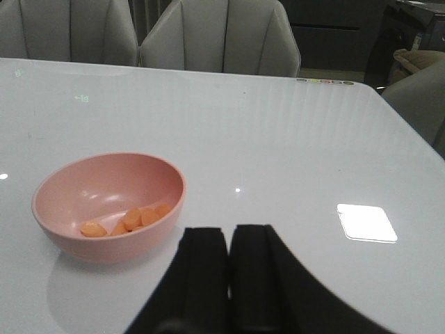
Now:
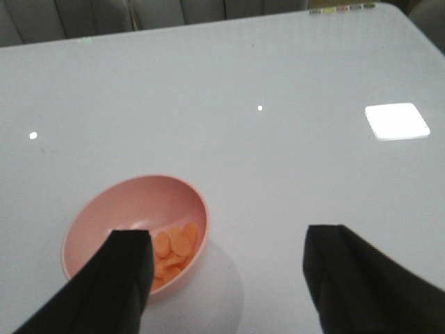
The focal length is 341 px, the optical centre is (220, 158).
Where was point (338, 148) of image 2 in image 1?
[312, 176]
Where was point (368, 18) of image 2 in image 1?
[347, 92]
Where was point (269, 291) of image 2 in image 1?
hidden
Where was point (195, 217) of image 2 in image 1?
[171, 199]
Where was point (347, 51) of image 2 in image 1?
[327, 110]
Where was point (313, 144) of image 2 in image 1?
[289, 169]
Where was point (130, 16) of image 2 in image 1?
[137, 56]
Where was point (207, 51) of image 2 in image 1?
[203, 89]
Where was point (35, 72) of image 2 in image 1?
[38, 76]
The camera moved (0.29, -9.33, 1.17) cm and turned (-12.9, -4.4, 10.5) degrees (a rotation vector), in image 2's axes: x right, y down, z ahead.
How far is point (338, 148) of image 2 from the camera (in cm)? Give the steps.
Same point in image 1: (312, 176)
Lens distortion: small
Corrected for the turn = (312, 176) rotated by (12.9, 4.4, -10.5) degrees = (337, 78)
Disparity in y = 78 - 148 = -70 px
Pixels from centre = 78 - 158 = -80 px
Depth = (focal length * move down - pixels from centre * move ahead) / disparity = (341 * (-9.33) - (-80) * 1.17) / (-70) = (-3181.53 - (-93.6)) / (-70) = -3087.93 / (-70) = 44.1 cm
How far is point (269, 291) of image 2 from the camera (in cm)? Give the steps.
Same point in image 1: hidden, so can't triangulate
Depth by eye ~ 31.9 cm
